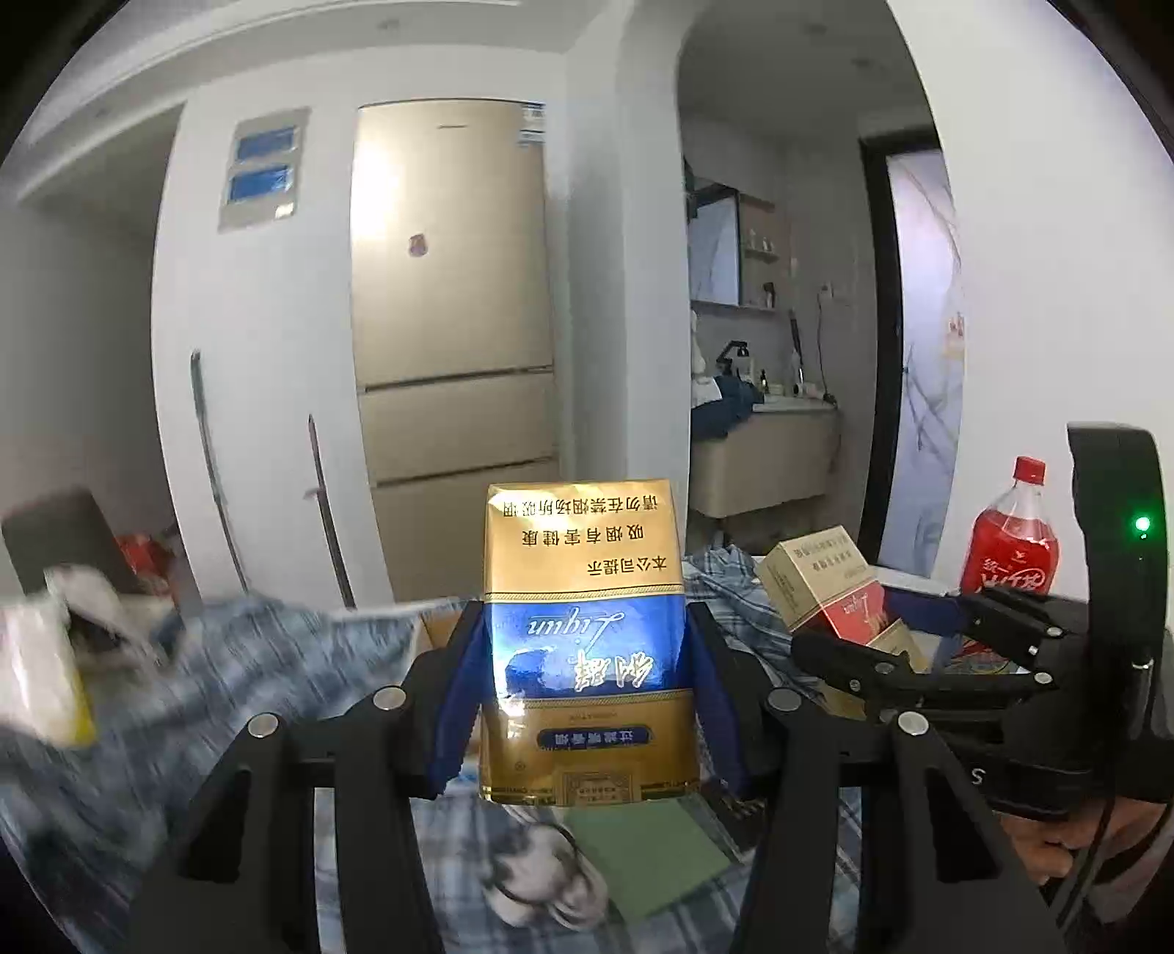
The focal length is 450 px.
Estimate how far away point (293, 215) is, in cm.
112.5
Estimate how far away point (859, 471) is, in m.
1.85
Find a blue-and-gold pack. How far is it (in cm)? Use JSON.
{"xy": [588, 646], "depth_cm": 10.7}
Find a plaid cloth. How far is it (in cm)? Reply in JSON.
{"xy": [243, 661], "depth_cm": 31.6}
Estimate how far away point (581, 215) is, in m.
1.43
